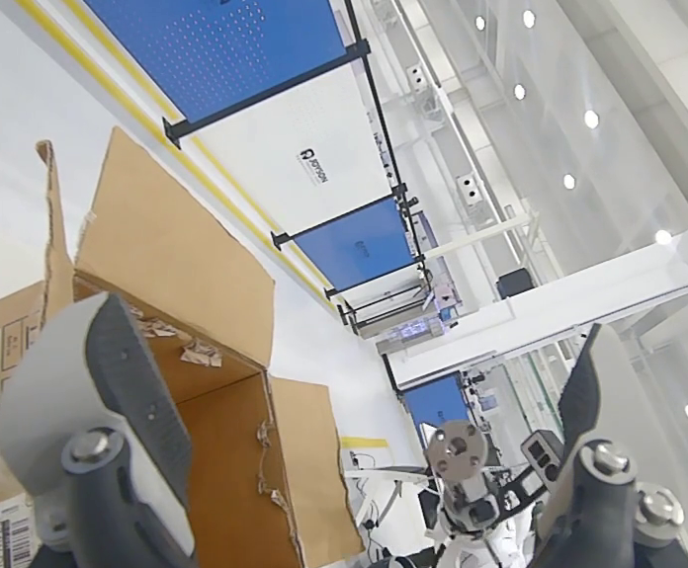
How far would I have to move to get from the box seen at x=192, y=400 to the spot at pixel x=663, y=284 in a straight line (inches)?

232.4 in

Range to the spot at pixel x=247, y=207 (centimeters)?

342.7 cm

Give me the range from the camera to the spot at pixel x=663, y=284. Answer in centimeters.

512.1 cm

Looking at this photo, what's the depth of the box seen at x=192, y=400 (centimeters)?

58.3 cm

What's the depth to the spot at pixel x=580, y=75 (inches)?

243.0 in

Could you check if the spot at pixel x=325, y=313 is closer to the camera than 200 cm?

nope

